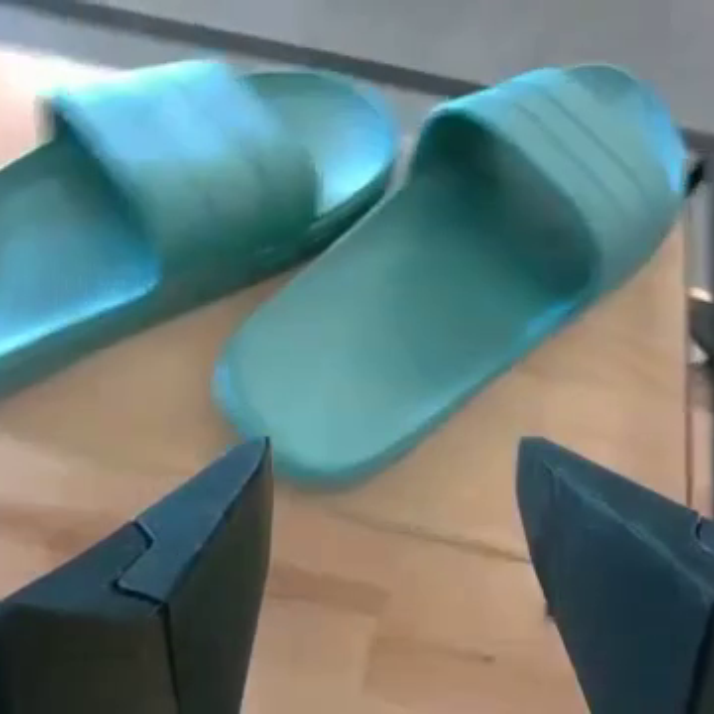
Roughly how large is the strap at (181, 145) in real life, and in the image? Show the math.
True size ≈ 9.6 cm
Opposite edges: (125, 74), (272, 258)
Size in the image = √((272 − 125)² + (258 − 74)²) = 236 px
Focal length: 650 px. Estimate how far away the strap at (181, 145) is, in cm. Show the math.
Distance = focal length × true size ÷ size in the image = 650 × 9.6 ÷ 236 = 26.4 cm
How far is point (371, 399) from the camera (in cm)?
25.9
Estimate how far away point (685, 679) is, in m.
0.06
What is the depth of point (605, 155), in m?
0.28
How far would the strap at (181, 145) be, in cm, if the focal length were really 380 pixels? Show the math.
Distance = focal length × true size ÷ size in the image = 380 × 9.6 ÷ 236 = 15.5 cm
